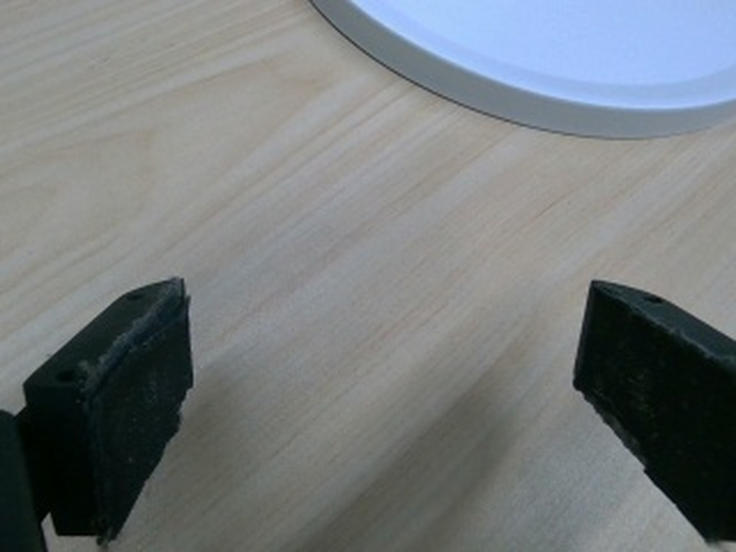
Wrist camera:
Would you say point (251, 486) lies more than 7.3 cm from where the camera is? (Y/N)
Y
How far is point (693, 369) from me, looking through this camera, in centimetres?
7.3 cm
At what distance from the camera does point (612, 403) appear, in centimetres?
8.9 cm
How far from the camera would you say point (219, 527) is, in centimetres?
10.2 cm
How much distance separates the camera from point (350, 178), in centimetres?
14.3 cm
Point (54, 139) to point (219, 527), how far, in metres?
0.113 m
